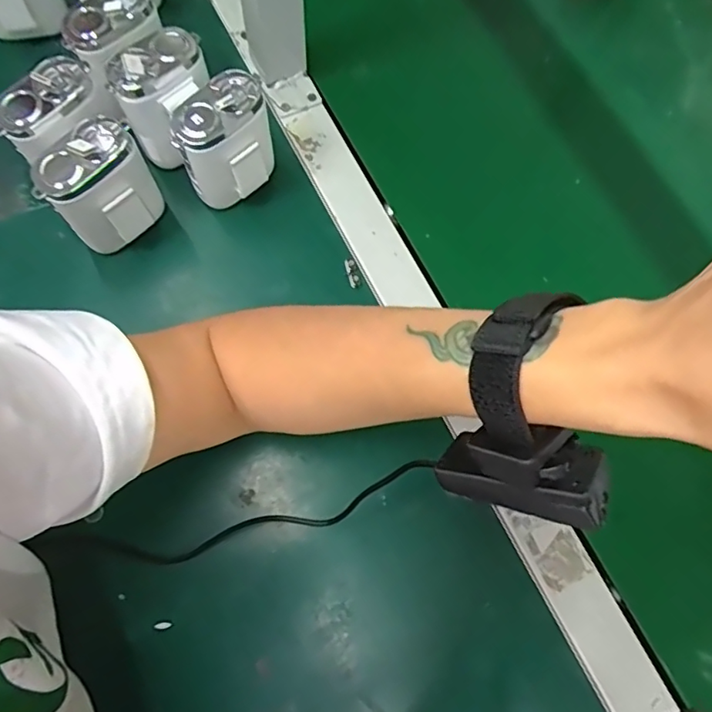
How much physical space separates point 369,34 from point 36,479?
0.44 metres

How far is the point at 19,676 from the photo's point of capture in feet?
0.70

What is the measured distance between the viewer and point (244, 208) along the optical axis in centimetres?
44.4

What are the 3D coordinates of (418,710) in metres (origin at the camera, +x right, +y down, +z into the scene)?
(0.039, 0.223, 0.347)

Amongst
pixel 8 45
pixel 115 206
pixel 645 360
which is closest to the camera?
pixel 645 360

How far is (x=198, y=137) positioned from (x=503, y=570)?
0.35 m

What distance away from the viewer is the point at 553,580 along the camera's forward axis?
368 millimetres

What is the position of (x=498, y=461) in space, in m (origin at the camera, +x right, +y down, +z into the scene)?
(0.059, 0.044, 0.228)

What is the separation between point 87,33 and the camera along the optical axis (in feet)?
1.24

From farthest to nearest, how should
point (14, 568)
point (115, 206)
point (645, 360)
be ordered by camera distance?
point (115, 206) → point (14, 568) → point (645, 360)

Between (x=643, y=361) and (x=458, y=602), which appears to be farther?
(x=458, y=602)

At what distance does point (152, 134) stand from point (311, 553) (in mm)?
318

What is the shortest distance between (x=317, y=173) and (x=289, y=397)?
0.24m

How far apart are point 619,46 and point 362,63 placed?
1.175 ft

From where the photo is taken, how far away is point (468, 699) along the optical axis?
35.0 centimetres

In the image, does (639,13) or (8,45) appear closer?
(8,45)

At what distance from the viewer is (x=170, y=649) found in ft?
1.15

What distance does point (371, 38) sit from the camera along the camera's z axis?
0.48 meters

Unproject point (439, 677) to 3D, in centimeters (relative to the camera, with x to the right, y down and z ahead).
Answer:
(5.3, 20.5, 35.1)

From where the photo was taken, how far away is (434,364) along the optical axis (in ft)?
0.77

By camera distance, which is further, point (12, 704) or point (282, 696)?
point (282, 696)

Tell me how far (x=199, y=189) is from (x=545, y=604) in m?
0.38

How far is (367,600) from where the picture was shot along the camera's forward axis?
0.36 m
